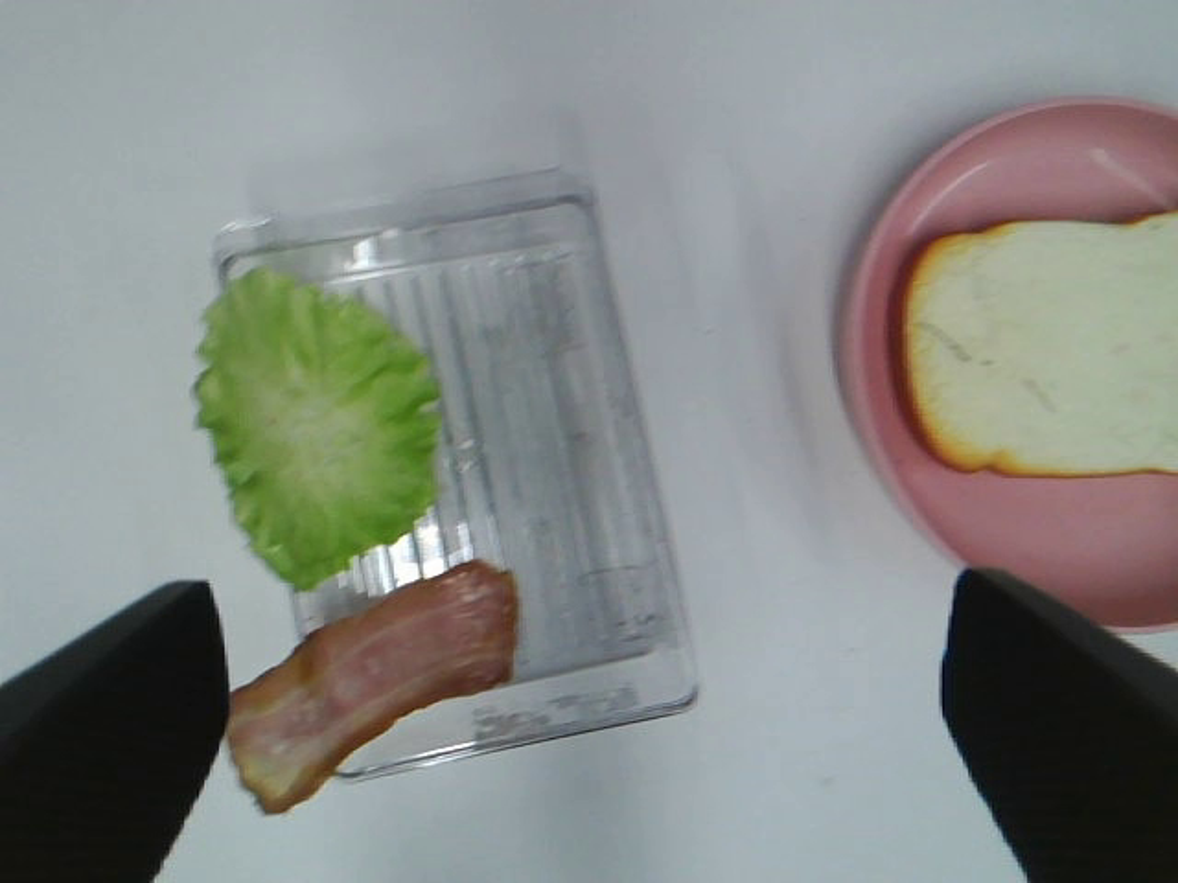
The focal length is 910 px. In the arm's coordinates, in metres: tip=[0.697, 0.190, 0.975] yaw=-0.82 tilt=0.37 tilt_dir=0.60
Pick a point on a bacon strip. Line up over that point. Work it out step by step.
Bacon strip: pixel (435, 642)
Where the gripper would land: (536, 479)
Offset right in the image ≈ -0.037 m
Offset up in the image ≈ -0.062 m
Image right, in the arm's axes = (cos(yaw), sin(yaw)) = (cos(-0.82), sin(-0.82)) = (0.682, -0.731)
Image up, in the arm's axes = (-sin(yaw), cos(yaw)) = (0.731, 0.682)
Move = offset right × image right + offset up × image up = -0.037 × (0.682, -0.731) + (-0.062) × (0.731, 0.682) = (-0.071, -0.015) m
Goal = tip + move = (0.697, 0.190) + (-0.071, -0.015) = (0.626, 0.175) m
Length of the move = √((-0.071)² + (-0.015)²) = 0.073 m
Lined up to begin with (within 0.02 m)? 0.073 ≥ 0.02, so no
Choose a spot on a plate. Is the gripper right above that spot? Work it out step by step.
Plate: pixel (1094, 541)
Where the gripper would land: (536, 479)
Offset right in the image ≈ 0.226 m
Offset up in the image ≈ -0.020 m
Image right, in the arm's axes = (cos(yaw), sin(yaw)) = (cos(-0.82), sin(-0.82)) = (0.682, -0.731)
Image up, in the arm's axes = (-sin(yaw), cos(yaw)) = (0.731, 0.682)
Move = offset right × image right + offset up × image up = 0.226 × (0.682, -0.731) + (-0.020) × (0.731, 0.682) = (0.140, -0.179) m
Goal = tip + move = (0.697, 0.190) + (0.140, -0.179) = (0.837, 0.011) m
Length of the move = √(0.140² + (-0.179)²) = 0.227 m
Lined up (within 0.02 m)? 0.227 ≥ 0.02, so no
